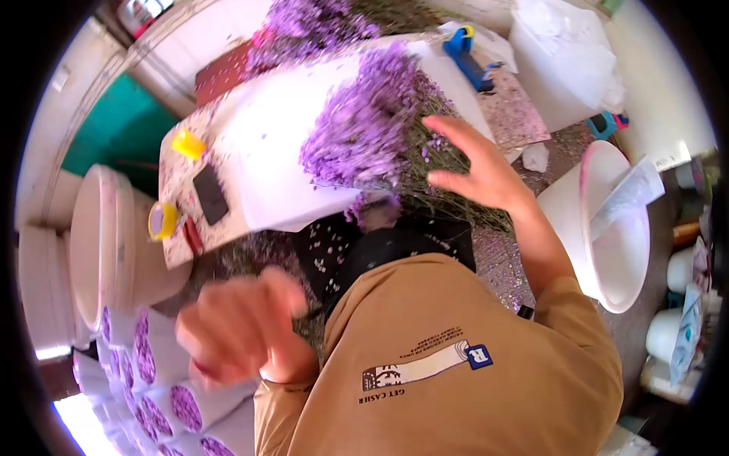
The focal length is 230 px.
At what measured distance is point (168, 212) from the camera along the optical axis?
0.48 metres

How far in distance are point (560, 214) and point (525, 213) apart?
0.84m

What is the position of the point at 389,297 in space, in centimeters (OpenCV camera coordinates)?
(2.7, 9.5, 36.0)

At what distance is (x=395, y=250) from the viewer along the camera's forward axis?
0.45 m

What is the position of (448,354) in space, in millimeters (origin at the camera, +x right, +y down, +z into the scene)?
(79, 123, 213)

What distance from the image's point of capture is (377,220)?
67.3 cm

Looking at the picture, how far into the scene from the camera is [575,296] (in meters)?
0.23

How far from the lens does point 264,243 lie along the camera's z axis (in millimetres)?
1027

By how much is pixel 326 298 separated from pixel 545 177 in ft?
4.93

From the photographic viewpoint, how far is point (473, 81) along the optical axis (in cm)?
50.7

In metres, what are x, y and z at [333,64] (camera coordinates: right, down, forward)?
(-0.110, -0.488, 0.524)

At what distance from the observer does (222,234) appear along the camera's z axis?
48.9 centimetres

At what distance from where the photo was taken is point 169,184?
1.675 ft

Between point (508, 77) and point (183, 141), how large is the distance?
3.221ft

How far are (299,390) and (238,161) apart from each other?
0.52 metres

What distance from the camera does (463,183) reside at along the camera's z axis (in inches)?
10.72

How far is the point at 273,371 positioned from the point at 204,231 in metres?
0.42

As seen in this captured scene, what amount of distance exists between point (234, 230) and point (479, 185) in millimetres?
512
